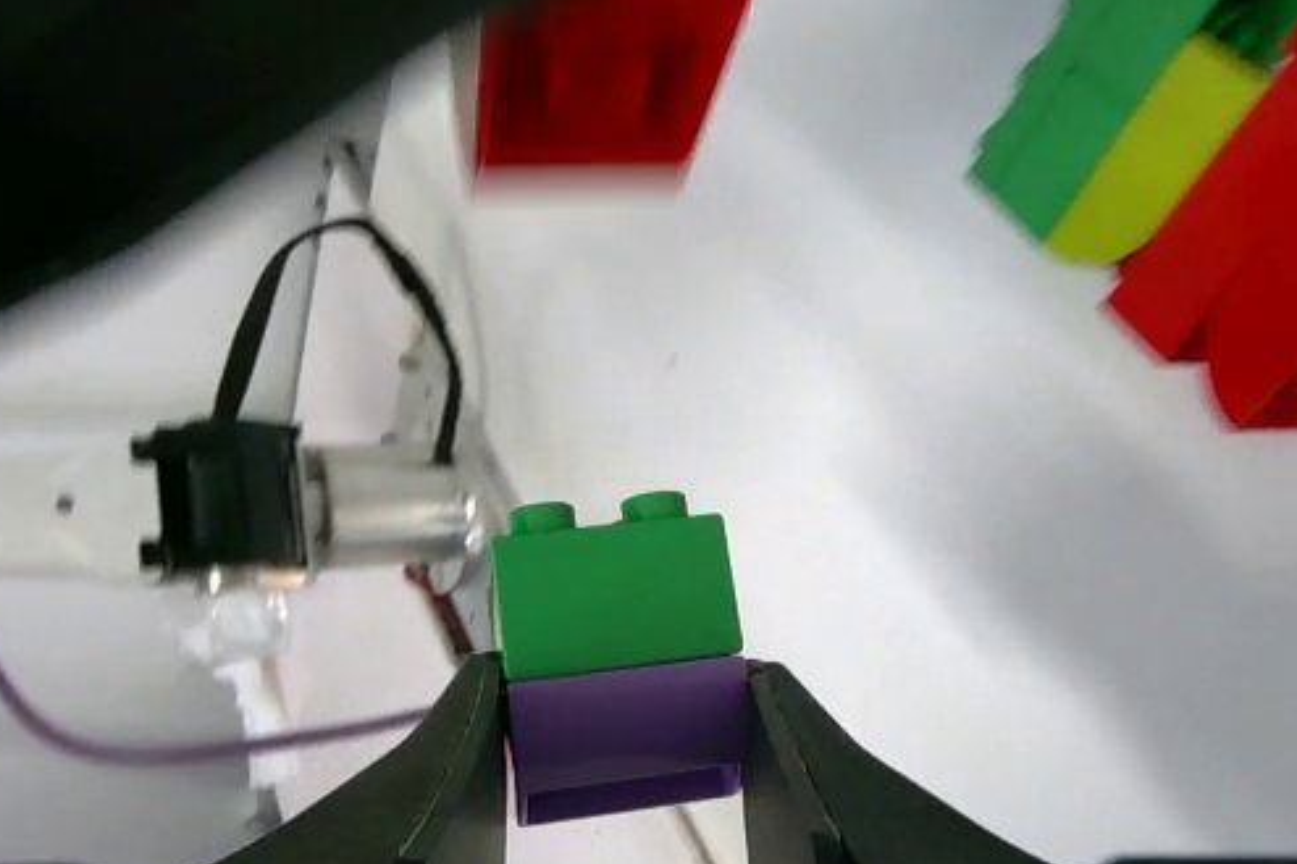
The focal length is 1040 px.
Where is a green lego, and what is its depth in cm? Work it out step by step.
Position in the image: (636, 592)
Edge pixels: (494, 597), (729, 567)
Apparent span = √((729 - 494)² + (597 - 567)²) = 237 px
Physical span ≈ 3.1 cm
Distance from the camera = focal length × physical span / apparent span = 1040 × 3.1 / 237 = 13.6 cm
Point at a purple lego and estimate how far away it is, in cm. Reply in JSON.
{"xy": [618, 741], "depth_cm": 13.5}
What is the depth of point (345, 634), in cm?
77.8
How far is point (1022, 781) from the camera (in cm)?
26.9
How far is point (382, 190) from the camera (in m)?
0.669
